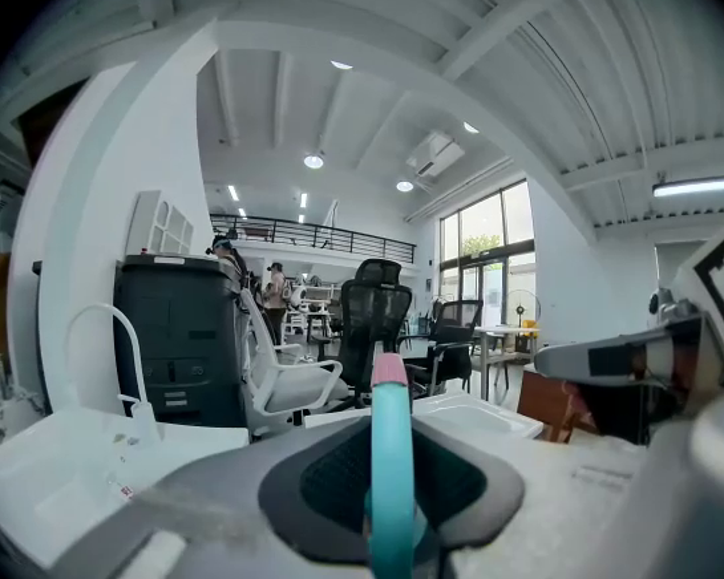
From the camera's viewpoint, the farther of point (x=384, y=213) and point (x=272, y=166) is point (x=384, y=213).
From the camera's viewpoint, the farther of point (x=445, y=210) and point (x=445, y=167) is point (x=445, y=210).
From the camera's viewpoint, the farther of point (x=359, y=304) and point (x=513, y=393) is point (x=513, y=393).
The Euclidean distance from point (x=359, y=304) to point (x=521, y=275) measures 4.38 m.
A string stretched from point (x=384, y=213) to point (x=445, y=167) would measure 2.39 m.
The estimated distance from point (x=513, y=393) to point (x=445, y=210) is 5.36 m.
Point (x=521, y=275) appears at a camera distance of 3.70 m.
